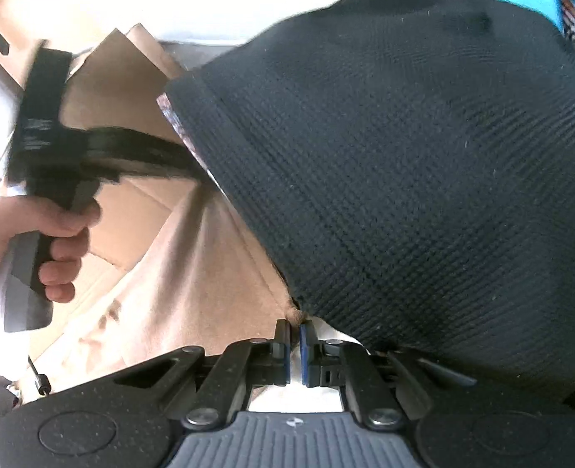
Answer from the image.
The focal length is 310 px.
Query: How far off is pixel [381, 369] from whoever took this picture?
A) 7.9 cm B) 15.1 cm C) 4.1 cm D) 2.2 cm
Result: A)
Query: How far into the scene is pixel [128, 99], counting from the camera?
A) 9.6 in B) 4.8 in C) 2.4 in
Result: A)
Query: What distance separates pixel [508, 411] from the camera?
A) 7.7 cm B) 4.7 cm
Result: B)
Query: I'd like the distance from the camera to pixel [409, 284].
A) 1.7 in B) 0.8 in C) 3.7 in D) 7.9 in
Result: C)
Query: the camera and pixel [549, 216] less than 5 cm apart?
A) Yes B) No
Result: B)
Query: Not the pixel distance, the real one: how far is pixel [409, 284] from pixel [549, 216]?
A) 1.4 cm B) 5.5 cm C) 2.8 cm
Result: B)
